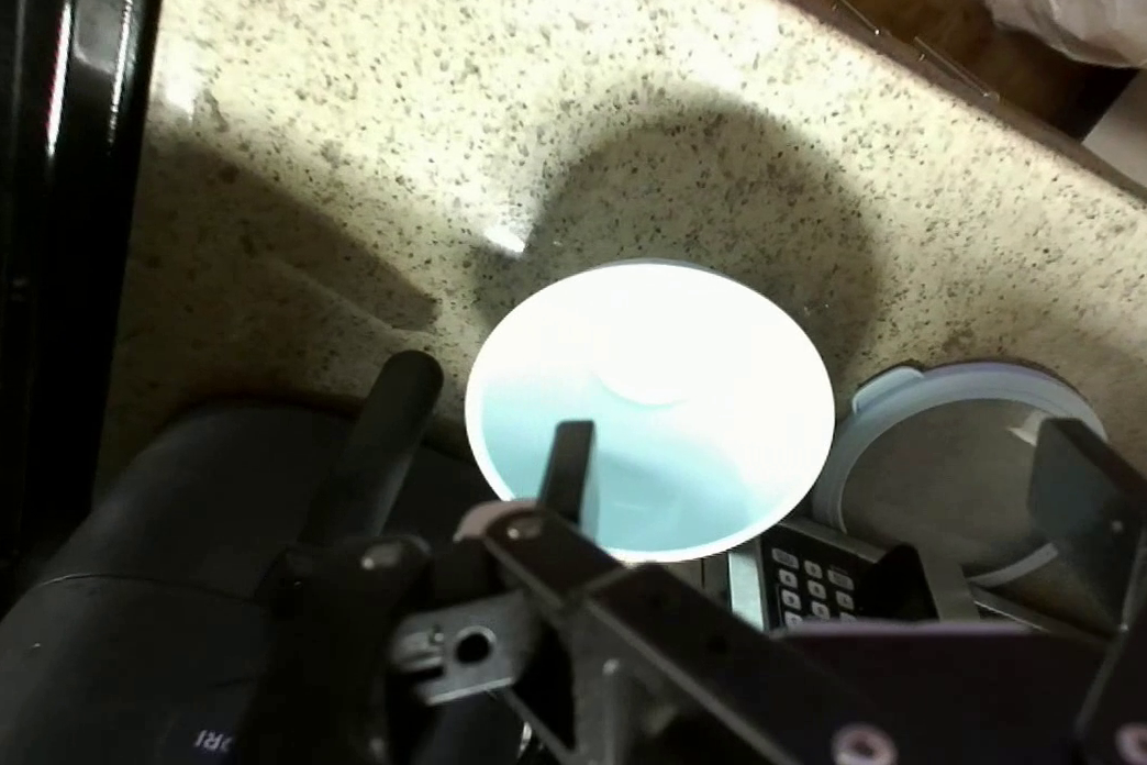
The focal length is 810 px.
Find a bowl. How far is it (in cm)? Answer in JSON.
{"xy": [653, 401], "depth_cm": 48.2}
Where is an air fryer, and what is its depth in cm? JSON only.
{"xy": [126, 633], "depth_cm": 33.6}
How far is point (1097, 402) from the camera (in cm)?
48.8
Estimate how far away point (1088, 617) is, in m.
0.586
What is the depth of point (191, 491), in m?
0.404
